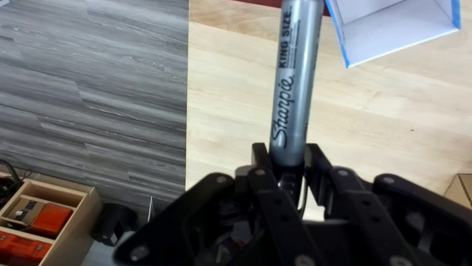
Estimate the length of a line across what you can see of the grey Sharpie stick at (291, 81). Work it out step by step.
Real span ≈ 1.9 cm
Edges: (275, 80), (312, 84)
Apparent span = sqrt((312 - 275)^2 + (84 - 80)^2) = 37 px
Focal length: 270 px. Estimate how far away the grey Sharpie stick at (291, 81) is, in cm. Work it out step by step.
Distance from the camera = focal length * real span / apparent span = 270 * 1.9 / 37 = 13.9 cm
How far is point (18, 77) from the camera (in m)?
1.923
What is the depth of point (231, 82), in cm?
47.0
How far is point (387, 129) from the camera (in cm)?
47.1
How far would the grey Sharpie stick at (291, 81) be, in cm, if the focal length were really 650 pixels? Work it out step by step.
Distance from the camera = focal length * real span / apparent span = 650 * 1.9 / 37 = 33.4 cm
